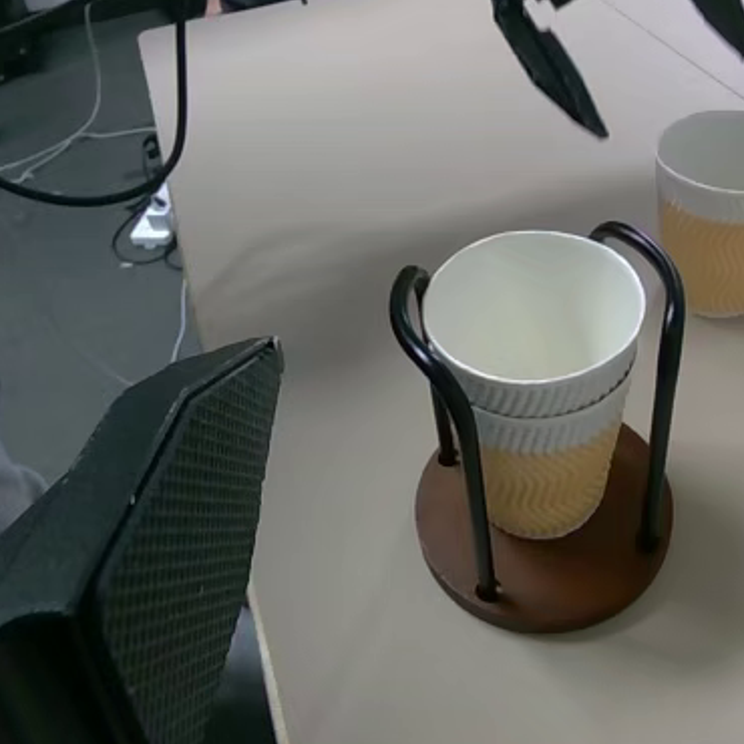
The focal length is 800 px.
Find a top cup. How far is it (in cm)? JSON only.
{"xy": [533, 314], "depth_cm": 29.1}
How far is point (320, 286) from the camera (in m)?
0.437
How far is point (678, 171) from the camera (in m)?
0.386
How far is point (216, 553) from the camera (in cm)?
7.8
